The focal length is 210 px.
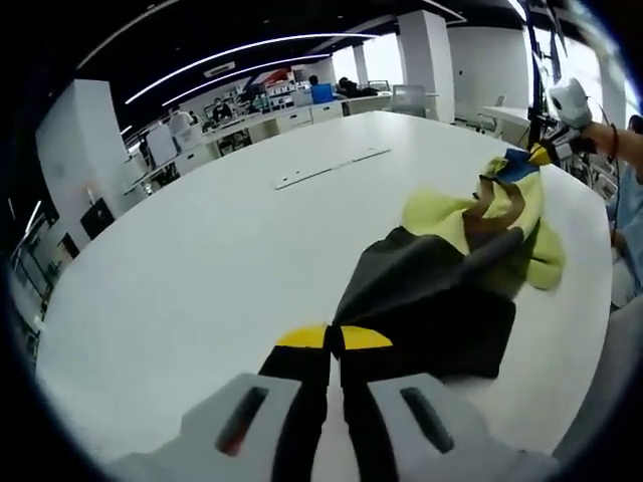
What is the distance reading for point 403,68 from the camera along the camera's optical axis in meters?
3.791

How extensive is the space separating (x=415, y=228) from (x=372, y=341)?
0.177 meters

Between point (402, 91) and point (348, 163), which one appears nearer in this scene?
point (348, 163)

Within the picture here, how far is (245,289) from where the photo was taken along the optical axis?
22.0 cm

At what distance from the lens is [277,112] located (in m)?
2.274

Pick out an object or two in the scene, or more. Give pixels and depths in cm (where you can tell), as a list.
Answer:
- garment [472, 241]
- white table [201, 261]: 27.3 cm
- pale strip [332, 168]: 43.5 cm

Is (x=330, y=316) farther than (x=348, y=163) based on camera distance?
No

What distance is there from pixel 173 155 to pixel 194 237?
2.049 meters

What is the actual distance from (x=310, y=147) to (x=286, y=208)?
341 mm

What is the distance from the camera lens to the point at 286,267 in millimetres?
237

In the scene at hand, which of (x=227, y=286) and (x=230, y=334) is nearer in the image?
(x=230, y=334)

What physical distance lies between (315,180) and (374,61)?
21.146 feet

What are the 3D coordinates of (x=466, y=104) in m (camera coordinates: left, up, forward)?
(-3.208, 3.097, 3.547)

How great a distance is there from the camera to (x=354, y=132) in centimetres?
67.3

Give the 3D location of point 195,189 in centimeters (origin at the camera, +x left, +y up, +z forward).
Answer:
(42.2, 14.3, 55.0)

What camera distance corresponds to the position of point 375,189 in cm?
33.9

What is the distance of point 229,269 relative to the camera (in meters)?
0.250

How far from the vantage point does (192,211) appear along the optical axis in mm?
422
